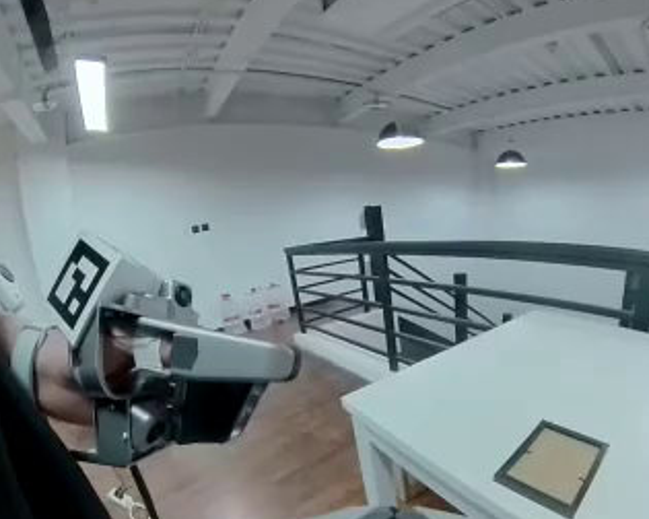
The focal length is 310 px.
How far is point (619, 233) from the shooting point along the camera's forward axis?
367.4 centimetres

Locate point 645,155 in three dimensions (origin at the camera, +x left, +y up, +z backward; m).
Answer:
(-4.589, 1.995, -3.274)

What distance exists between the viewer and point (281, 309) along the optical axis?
4299mm

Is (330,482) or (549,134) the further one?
(549,134)

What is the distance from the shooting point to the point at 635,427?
11.01 inches

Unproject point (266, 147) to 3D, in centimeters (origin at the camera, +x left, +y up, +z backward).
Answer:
(79.4, 152.3, -439.3)

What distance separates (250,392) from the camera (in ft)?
0.699

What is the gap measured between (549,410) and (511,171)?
6157mm

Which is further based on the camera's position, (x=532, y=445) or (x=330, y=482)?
(x=330, y=482)

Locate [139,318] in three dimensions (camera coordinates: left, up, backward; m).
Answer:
(0.127, -0.033, -0.204)

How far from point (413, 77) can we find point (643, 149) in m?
3.666

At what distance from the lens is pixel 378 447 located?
1.756ft

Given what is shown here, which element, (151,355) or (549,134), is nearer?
(151,355)

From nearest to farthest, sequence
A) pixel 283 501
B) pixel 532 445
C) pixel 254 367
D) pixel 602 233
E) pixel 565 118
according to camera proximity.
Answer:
pixel 254 367, pixel 532 445, pixel 283 501, pixel 602 233, pixel 565 118

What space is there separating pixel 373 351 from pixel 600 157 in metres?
4.952

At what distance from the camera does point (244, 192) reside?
4.263m

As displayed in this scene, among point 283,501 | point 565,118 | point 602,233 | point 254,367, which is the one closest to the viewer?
point 254,367

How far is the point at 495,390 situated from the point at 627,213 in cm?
539.3

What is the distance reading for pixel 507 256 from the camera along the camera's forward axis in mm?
1170

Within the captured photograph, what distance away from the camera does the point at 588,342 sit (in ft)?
1.968

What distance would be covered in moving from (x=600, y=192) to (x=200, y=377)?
5928 mm

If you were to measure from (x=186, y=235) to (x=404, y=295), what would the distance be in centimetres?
288.1

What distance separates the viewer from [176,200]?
392.3cm
